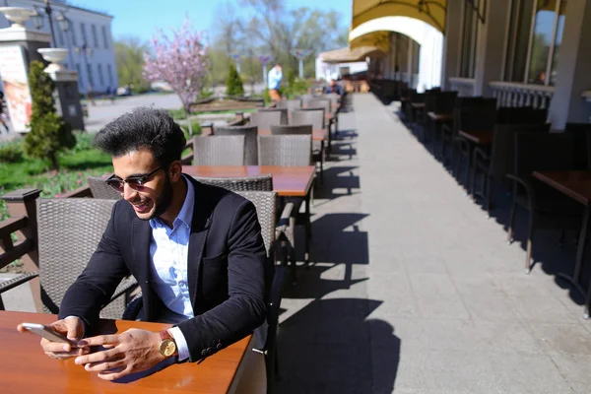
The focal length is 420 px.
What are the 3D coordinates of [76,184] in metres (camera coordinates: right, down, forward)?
(-2.89, -0.16, 5.53)

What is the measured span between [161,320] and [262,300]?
20.5 inches

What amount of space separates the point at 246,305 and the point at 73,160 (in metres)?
7.51

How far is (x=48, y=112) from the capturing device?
706 cm

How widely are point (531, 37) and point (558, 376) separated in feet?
23.1

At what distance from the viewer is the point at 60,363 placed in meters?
1.13

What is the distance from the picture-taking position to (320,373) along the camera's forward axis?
2229 mm

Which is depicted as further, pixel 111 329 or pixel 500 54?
pixel 500 54

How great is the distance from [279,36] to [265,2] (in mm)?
3619

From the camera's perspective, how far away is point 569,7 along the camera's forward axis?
529 cm

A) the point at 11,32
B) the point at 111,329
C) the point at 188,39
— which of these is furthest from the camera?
the point at 188,39

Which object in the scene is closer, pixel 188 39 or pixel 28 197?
pixel 28 197

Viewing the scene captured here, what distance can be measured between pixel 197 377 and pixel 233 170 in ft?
8.44

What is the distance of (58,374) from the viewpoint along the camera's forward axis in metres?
1.09

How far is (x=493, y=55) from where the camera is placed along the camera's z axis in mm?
8492

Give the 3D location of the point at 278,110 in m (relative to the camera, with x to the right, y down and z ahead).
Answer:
(-0.28, -1.41, 6.85)

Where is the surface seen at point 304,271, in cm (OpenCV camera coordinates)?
(8, 60, 339)

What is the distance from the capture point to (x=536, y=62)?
23.4ft

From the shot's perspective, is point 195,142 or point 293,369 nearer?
point 293,369

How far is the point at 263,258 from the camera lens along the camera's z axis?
1.44 meters

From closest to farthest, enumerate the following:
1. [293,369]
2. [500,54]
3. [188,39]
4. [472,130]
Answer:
[293,369]
[472,130]
[500,54]
[188,39]

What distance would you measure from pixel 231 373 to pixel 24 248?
2019 mm

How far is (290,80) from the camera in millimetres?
24938
